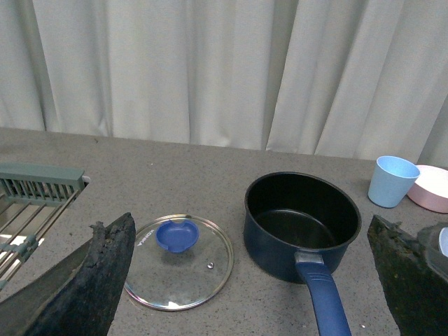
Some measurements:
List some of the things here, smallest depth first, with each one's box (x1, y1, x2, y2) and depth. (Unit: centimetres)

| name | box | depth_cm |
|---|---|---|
| glass pot lid | [125, 214, 234, 311] | 41.6 |
| dark blue saucepan | [244, 172, 361, 336] | 48.6 |
| light blue cup | [368, 156, 420, 208] | 51.1 |
| pink bowl | [407, 165, 448, 214] | 59.6 |
| gray dish rack | [0, 163, 85, 290] | 62.1 |

